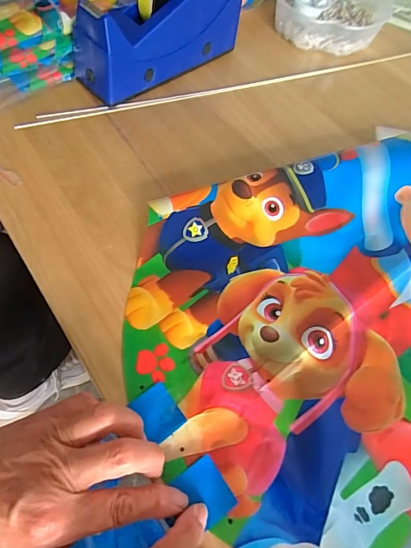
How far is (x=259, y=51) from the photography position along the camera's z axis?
0.562 meters

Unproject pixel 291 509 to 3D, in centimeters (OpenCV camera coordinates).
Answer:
(5.3, 14.7, 28.5)

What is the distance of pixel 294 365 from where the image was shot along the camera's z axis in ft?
1.082

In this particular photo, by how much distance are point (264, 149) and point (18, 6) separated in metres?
0.295

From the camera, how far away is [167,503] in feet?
0.875

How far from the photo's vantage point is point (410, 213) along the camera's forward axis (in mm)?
428

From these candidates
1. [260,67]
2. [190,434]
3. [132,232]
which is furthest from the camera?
[260,67]

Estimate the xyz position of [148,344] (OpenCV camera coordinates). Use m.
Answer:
(-0.045, 0.053, 0.325)

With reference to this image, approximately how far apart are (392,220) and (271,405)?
225 millimetres

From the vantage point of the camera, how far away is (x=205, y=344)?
331 mm

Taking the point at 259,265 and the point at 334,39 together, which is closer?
the point at 259,265

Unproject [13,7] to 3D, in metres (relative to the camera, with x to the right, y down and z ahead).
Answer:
(-0.196, -0.274, 0.391)

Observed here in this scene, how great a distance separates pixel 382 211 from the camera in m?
0.422

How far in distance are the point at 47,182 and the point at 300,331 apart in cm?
26.7

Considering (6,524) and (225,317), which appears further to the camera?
(225,317)

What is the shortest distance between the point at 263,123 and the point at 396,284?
224 mm

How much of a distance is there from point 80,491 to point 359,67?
56.9 cm

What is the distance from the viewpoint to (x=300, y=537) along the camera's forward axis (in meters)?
0.277

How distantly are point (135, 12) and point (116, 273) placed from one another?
286 mm

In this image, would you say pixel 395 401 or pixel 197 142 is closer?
pixel 395 401

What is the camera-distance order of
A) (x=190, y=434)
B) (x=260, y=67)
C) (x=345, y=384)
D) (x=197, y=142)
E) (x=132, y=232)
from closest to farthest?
1. (x=190, y=434)
2. (x=345, y=384)
3. (x=132, y=232)
4. (x=197, y=142)
5. (x=260, y=67)

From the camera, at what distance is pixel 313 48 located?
0.548 meters

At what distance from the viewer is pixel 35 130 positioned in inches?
16.61
